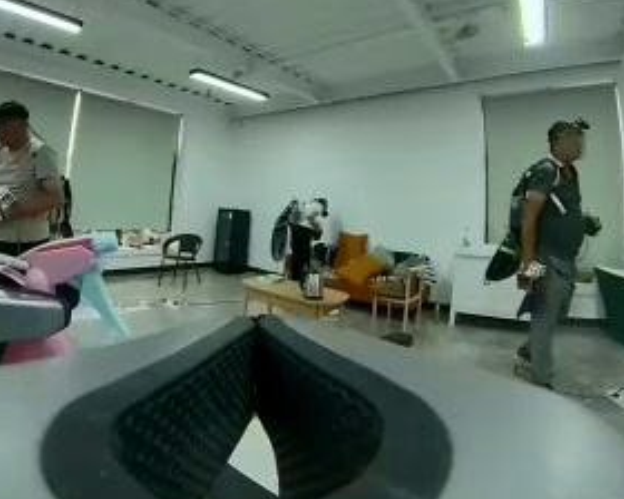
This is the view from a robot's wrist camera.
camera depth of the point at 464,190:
3.85 m
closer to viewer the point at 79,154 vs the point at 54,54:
the point at 54,54
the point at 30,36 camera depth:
2.52 m
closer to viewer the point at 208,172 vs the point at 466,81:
the point at 466,81
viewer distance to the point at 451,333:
3.28 m
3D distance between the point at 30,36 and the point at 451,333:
5.60 m
